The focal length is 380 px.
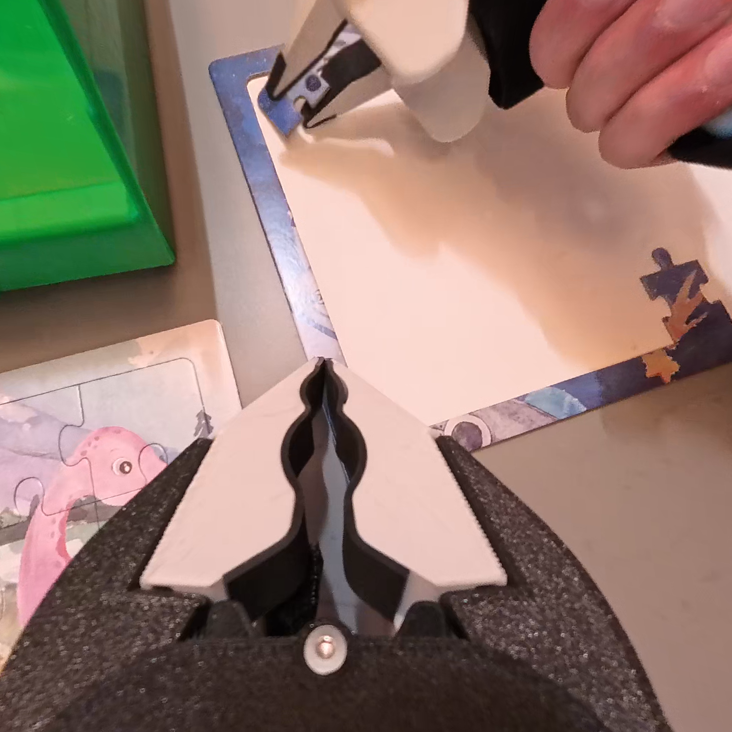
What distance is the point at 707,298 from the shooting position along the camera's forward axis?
185mm

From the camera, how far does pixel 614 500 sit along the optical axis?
153 mm

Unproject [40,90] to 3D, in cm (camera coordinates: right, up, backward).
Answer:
(-15.6, 12.9, -18.1)

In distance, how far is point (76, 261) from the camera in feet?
0.400

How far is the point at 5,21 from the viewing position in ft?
0.628

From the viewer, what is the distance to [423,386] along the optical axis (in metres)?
0.159

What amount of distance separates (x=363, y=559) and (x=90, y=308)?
155 millimetres

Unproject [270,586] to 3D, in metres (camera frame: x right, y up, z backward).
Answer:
(-0.018, -0.041, -0.065)

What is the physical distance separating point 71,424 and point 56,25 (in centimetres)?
12.1

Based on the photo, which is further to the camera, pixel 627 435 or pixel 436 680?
pixel 627 435

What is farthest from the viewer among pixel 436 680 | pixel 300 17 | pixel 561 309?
pixel 561 309

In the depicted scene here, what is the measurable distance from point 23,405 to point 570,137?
0.882ft

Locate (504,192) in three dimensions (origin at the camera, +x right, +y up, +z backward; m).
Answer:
(0.061, 0.077, -0.191)

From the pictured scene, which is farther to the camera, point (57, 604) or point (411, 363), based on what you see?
point (411, 363)

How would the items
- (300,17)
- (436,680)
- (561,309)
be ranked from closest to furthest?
(436,680) → (300,17) → (561,309)

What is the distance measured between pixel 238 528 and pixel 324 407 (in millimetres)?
85

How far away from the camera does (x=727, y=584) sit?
5.82 inches

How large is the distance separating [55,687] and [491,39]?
0.213m

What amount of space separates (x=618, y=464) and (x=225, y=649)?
161 millimetres

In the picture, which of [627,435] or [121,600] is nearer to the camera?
[121,600]

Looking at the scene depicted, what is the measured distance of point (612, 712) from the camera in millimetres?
48

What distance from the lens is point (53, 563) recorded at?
0.397ft

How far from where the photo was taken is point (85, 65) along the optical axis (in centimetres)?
8.3
